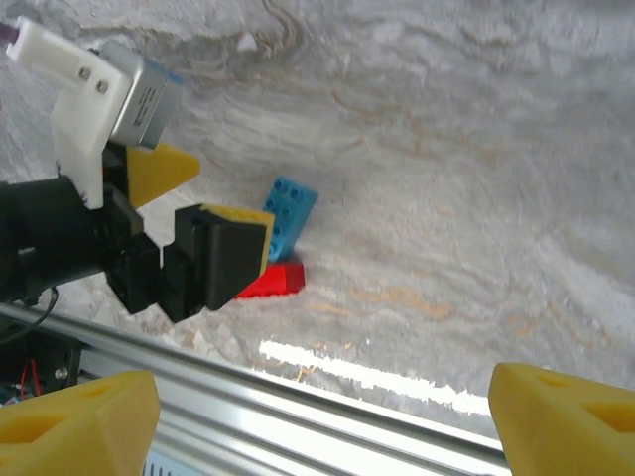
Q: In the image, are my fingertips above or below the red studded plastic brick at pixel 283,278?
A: below
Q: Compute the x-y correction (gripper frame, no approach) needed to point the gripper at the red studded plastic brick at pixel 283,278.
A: left by 2.7 cm and down by 7.9 cm
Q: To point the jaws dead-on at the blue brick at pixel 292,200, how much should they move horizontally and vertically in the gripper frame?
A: left by 2.1 cm and down by 3.1 cm
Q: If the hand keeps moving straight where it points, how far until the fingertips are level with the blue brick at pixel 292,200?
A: approx. 21.8 cm
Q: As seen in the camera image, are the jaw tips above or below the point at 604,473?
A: above
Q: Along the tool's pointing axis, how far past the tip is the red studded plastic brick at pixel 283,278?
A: approx. 18.1 cm
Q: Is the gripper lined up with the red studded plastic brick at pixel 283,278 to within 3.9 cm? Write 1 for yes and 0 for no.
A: 0
